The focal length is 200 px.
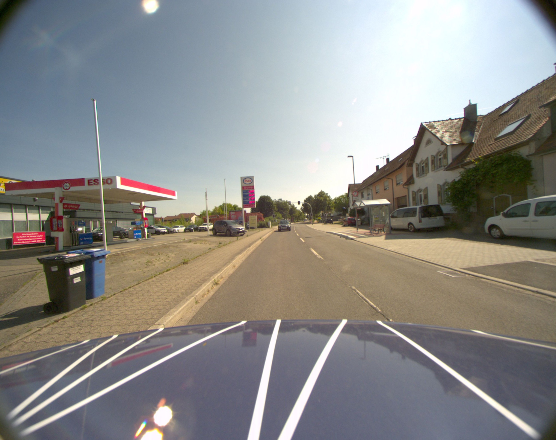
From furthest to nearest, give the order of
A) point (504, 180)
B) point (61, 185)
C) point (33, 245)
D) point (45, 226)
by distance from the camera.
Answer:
point (45, 226) → point (33, 245) → point (61, 185) → point (504, 180)

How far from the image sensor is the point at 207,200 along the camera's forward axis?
1912 cm

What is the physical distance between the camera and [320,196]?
249ft

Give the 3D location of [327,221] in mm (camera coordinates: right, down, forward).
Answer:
(12131, -231, 48565)

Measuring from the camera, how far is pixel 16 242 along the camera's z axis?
16.7 meters

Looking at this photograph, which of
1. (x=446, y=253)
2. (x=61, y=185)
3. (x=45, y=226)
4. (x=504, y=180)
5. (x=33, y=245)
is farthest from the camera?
(x=45, y=226)

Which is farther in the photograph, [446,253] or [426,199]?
[426,199]

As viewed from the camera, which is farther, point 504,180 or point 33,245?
point 33,245

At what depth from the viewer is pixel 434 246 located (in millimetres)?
9045

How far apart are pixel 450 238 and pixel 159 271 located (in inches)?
547

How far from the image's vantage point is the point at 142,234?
20113 millimetres

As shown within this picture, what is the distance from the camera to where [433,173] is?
17.2 meters

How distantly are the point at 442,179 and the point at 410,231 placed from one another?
5.16 metres

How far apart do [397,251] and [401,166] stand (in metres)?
17.5

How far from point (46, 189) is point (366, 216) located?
4180cm

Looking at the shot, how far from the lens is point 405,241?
11006mm

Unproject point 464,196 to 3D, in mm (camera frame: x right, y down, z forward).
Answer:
(13196, -1788, 13859)

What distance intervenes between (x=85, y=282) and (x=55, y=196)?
19.6m

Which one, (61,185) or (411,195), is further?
(411,195)

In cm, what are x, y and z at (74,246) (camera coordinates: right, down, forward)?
(-1427, 168, 1362)

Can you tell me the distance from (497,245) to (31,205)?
3367 cm

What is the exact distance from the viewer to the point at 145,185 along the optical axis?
15.7m

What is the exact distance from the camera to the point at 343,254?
8.66m
